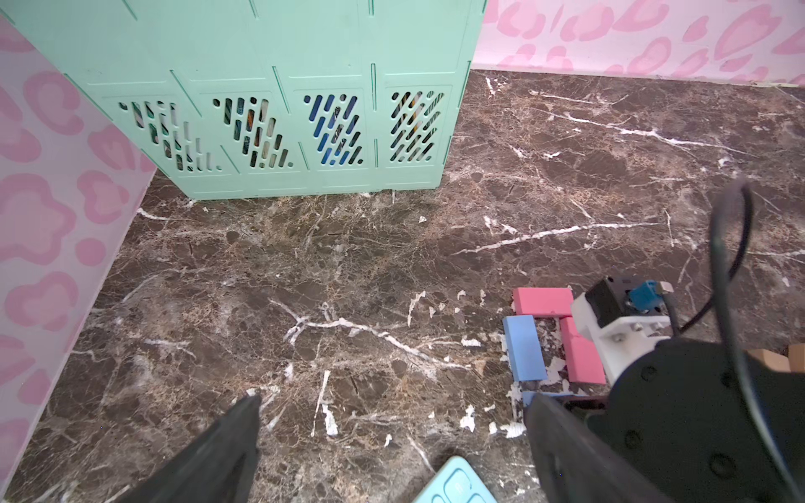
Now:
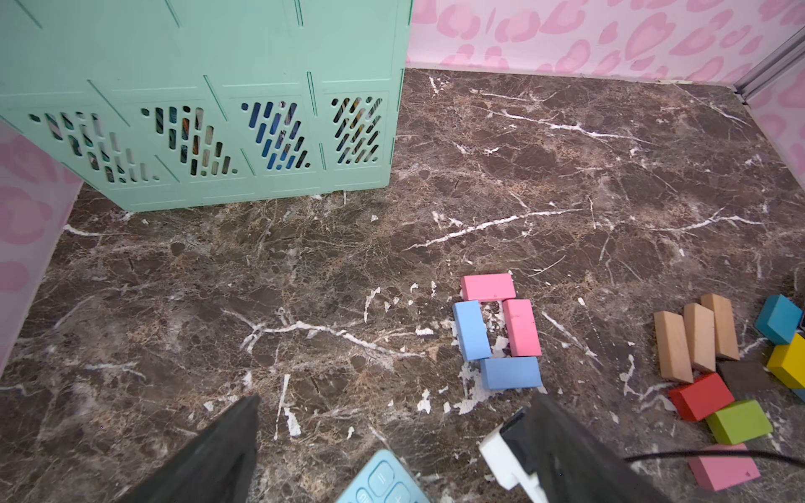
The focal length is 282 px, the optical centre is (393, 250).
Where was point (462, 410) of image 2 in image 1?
[509, 433]
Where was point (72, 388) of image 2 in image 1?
[133, 360]
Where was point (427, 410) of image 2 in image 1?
[470, 428]
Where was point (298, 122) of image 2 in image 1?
[356, 116]
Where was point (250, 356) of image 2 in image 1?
[292, 348]
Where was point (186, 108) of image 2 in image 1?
[253, 100]
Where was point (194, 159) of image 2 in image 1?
[254, 150]
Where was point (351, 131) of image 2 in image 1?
[408, 127]
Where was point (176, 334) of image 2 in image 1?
[226, 319]
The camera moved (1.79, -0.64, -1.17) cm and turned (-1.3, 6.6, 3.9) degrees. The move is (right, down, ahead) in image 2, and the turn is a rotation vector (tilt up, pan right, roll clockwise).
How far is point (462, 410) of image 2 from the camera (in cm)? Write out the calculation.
In image 1: (509, 433)
Lens distortion: small, but non-square pixels can throw off triangulation
Estimated depth ≈ 29.8 cm
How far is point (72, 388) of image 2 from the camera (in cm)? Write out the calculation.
In image 1: (133, 360)
Lens distortion: small, but non-square pixels can throw off triangulation
Estimated depth ≈ 27.3 cm
